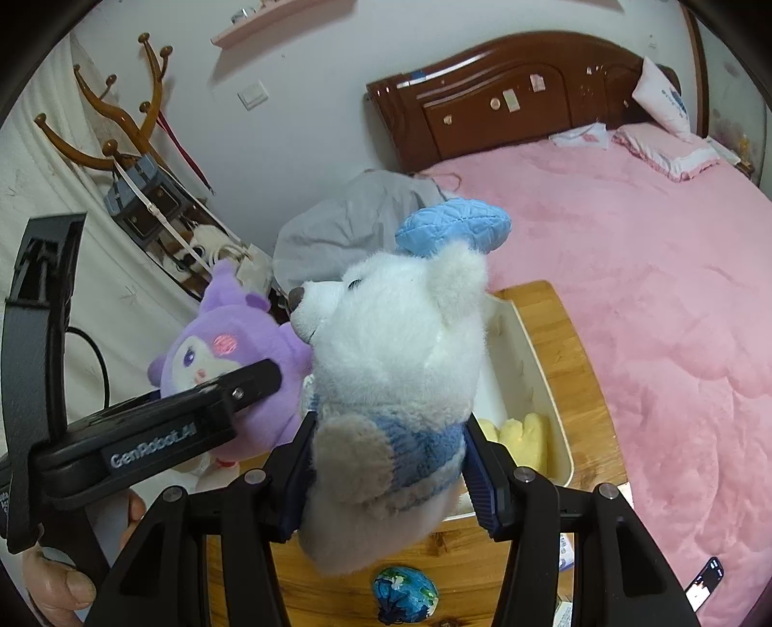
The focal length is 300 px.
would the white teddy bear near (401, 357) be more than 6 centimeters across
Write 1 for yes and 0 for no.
0
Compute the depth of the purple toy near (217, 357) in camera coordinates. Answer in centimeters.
Around 13.7 centimeters.
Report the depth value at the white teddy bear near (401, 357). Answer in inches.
It's roughly 3.1 inches from the lens.
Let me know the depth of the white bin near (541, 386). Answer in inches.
That's 10.4 inches.
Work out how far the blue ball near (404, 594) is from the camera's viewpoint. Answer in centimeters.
I'd say 22.7 centimeters.
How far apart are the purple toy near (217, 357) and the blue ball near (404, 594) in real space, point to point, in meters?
That's roughly 0.291 meters.
